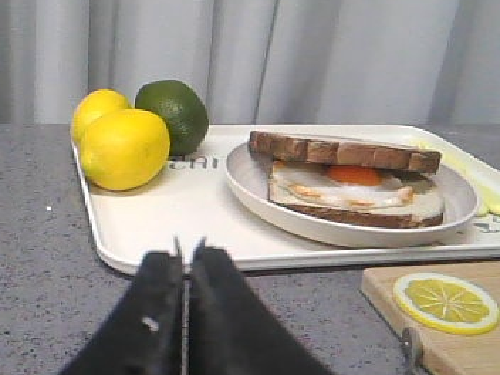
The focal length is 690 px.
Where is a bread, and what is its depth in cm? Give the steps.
Position in the image: (287, 148)
Edge pixels: (248, 143), (439, 161)
Span in pixels = √((439 − 248)² + (161 − 143)²) = 192 px
True span ≈ 15.2 cm
Depth = focal length × true span / span in pixels = 690 × 15.2 / 192 = 54.6 cm
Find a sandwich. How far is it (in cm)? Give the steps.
Position in the image: (347, 181)
Edge pixels: (269, 172), (439, 191)
Span in pixels = √((439 − 269)² + (191 − 172)²) = 171 px
True span ≈ 13.5 cm
Depth = focal length × true span / span in pixels = 690 × 13.5 / 171 = 54.5 cm
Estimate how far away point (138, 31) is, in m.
0.728
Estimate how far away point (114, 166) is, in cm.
53.2
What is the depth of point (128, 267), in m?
0.433
